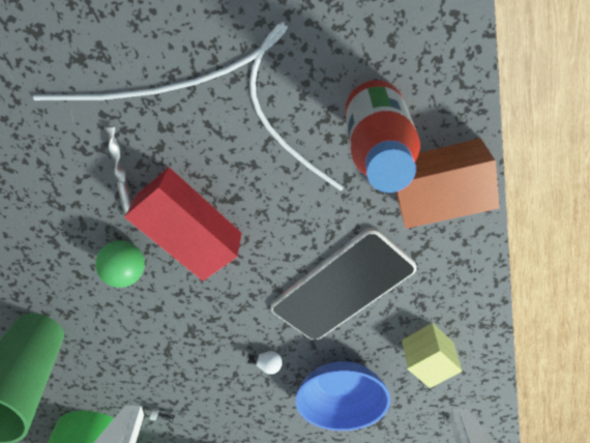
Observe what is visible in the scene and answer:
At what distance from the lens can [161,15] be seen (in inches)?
14.60

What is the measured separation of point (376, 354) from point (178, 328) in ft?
0.71

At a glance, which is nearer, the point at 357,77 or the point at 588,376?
the point at 357,77

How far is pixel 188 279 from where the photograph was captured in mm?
509

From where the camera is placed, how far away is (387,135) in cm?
32.5

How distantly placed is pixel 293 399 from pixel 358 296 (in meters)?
0.18

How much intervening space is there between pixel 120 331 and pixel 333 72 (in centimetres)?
35.6

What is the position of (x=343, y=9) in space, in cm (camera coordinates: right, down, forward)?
(3.4, -15.0, 36.6)

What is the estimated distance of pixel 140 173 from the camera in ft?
1.46

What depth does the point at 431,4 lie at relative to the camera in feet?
1.19

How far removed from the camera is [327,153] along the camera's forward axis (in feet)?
1.41

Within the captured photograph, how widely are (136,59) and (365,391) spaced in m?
0.42

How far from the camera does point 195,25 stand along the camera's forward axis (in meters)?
0.37

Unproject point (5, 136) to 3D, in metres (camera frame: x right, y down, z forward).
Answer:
(-0.240, -0.071, 0.427)

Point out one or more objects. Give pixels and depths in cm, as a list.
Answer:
- ball (119,263): 45.2 cm
- cube (431,355): 50.6 cm
- block (450,184): 39.6 cm
- bottle (382,136): 32.6 cm
- phone (344,284): 49.6 cm

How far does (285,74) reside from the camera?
15.44 inches
